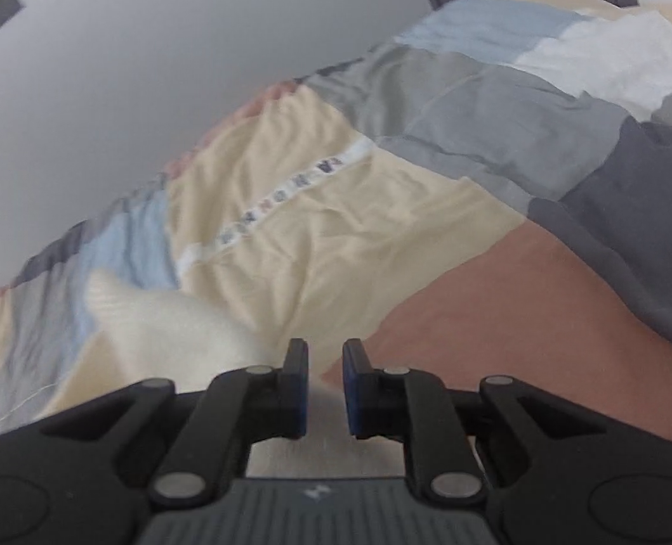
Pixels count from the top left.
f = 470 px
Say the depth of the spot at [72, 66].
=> around 1.161 m
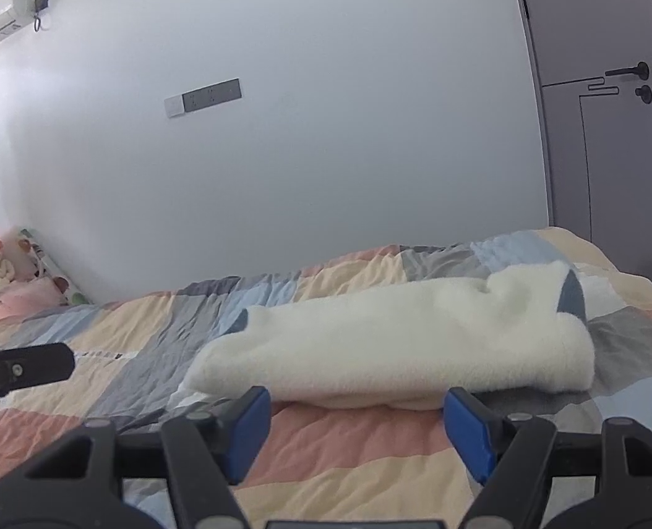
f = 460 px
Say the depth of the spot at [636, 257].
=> around 1.074 m
